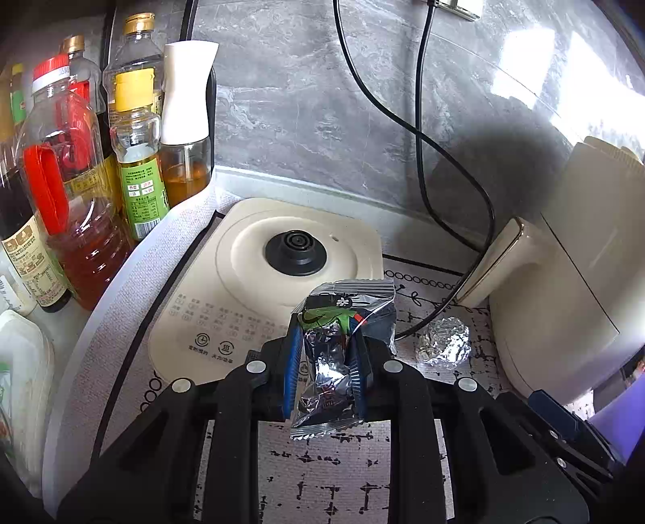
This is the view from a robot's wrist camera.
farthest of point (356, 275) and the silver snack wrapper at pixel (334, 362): point (356, 275)
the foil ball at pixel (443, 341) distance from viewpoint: 18 cm
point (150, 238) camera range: 19 cm
